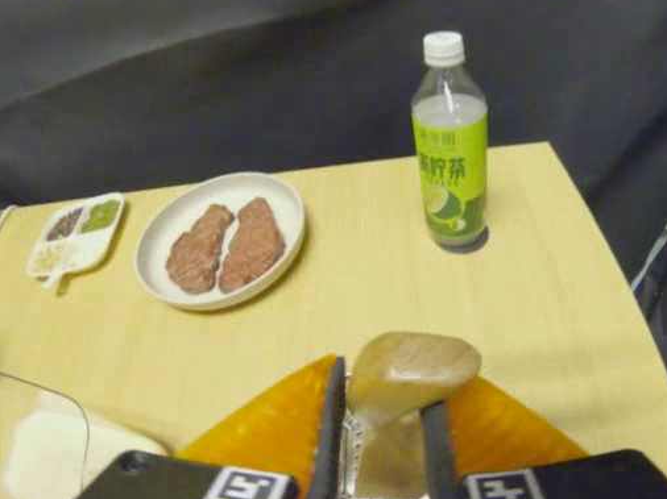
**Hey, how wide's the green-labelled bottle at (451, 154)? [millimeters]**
Around 58 mm, I'd say.

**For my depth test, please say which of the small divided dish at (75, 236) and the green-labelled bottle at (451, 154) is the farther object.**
The small divided dish is farther.

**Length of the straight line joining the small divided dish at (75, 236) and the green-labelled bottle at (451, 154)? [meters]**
They're about 0.535 m apart.

